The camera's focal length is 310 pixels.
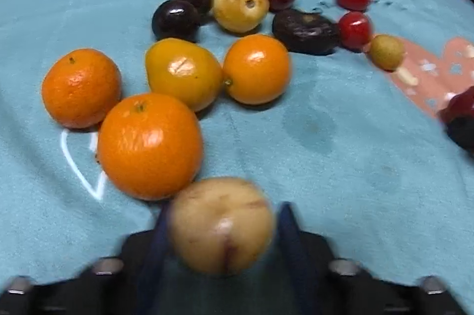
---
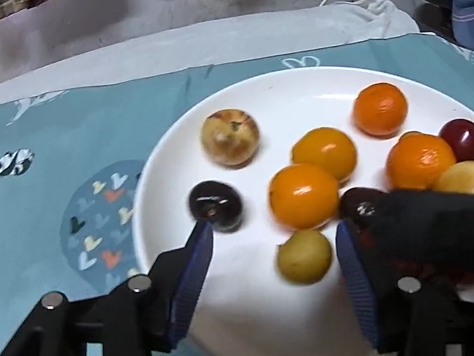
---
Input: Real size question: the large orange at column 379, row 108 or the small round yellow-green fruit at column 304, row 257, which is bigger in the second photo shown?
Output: The large orange
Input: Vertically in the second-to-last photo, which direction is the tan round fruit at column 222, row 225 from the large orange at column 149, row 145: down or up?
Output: Down
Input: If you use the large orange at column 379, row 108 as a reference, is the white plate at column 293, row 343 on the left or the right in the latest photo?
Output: Left
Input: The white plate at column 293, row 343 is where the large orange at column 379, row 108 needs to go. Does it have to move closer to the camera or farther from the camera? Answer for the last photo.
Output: Closer
